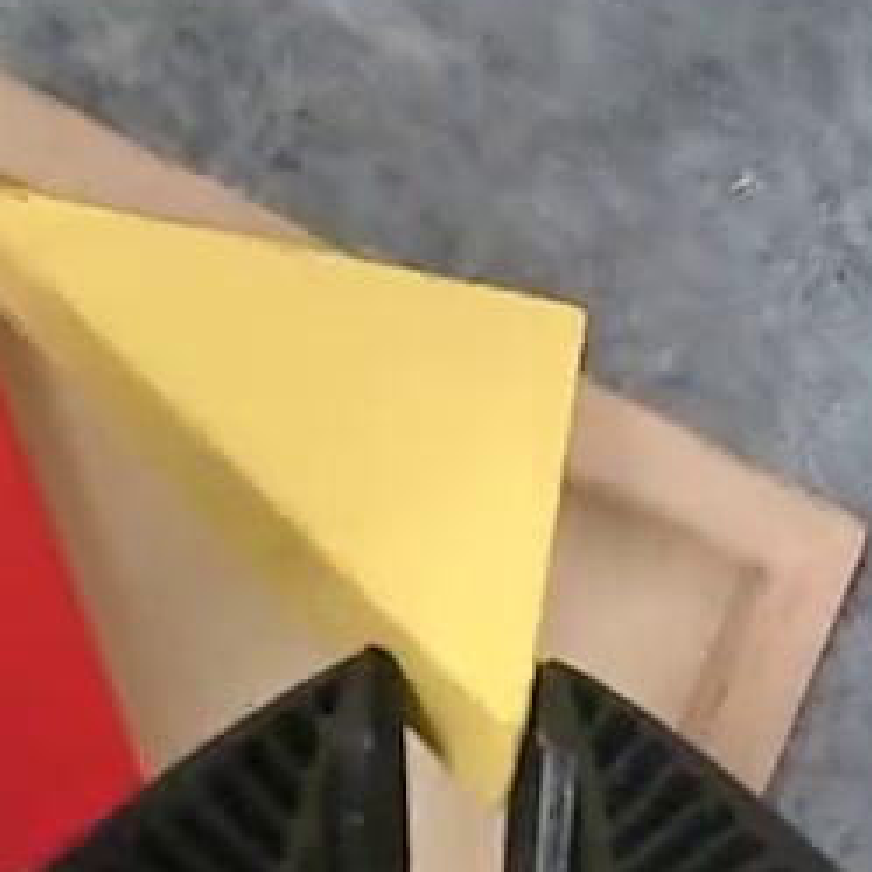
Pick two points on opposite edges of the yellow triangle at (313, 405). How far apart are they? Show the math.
Real size: about 3.3 cm
Opposite edges: (204, 514), (443, 278)
Size in the image = sqrt((443 - 204)^2 + (514 - 278)^2) = 336 px
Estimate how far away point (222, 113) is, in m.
0.179
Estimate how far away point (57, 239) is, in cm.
15.5
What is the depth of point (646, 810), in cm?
10.5
